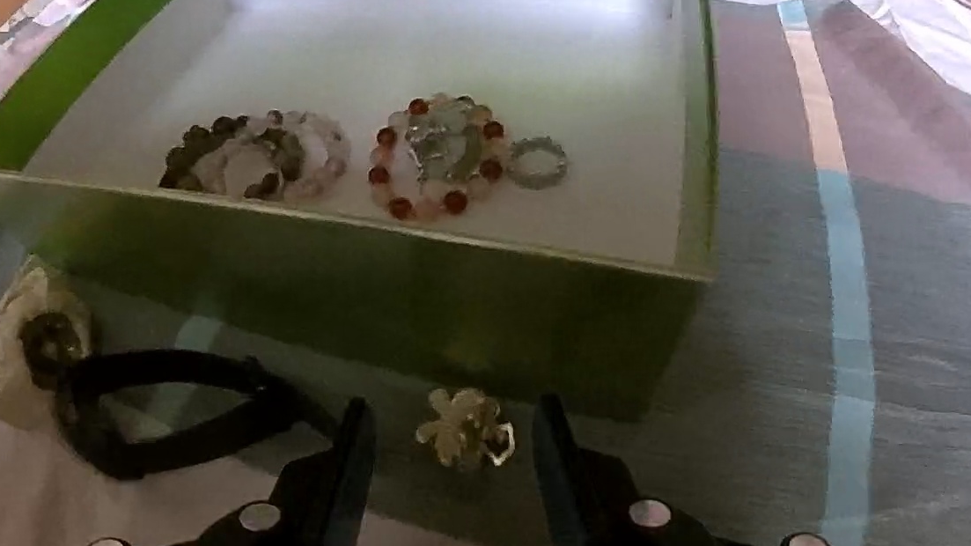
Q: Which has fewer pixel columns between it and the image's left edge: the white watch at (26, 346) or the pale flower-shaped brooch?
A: the white watch
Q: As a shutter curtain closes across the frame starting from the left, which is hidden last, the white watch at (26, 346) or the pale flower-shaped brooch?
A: the pale flower-shaped brooch
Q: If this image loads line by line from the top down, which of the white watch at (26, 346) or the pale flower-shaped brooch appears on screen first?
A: the white watch
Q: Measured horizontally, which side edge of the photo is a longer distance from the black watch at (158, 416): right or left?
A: right
